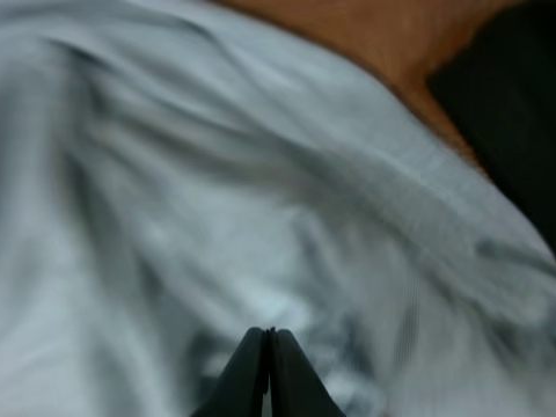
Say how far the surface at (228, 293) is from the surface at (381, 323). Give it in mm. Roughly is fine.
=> 51 mm
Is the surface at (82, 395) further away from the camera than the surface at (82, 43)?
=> yes
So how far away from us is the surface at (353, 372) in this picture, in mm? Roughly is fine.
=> 127 mm
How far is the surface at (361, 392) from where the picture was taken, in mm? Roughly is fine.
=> 128 mm
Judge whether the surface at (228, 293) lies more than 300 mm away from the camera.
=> no
